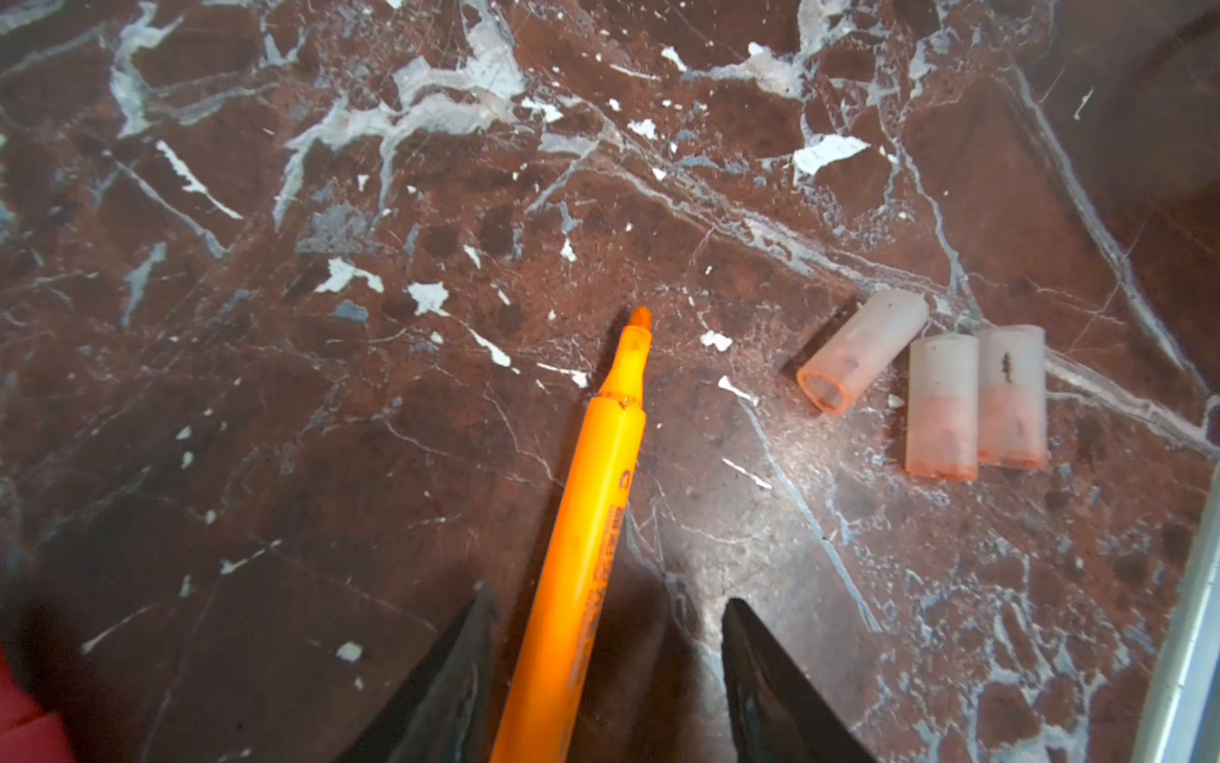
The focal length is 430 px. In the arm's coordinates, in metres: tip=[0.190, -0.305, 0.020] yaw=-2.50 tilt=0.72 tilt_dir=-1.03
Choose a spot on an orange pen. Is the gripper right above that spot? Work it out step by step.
Orange pen: pixel (595, 475)
Where the gripper would land: (603, 622)
Offset right in the image ≈ -0.001 m
Offset up in the image ≈ 0.030 m
Image right, in the arm's axes = (cos(yaw), sin(yaw)) = (cos(-2.50), sin(-2.50)) = (-0.801, -0.598)
Image up, in the arm's axes = (-sin(yaw), cos(yaw)) = (0.598, -0.801)
Move = offset right × image right + offset up × image up = -0.001 × (-0.801, -0.598) + 0.030 × (0.598, -0.801) = (0.019, -0.023) m
Goal = tip + move = (0.190, -0.305) + (0.019, -0.023) = (0.209, -0.328) m
Length of the move = √(0.019² + (-0.023)²) = 0.030 m
Lined up (within 0.02 m)? 0.030 ≥ 0.02, so no
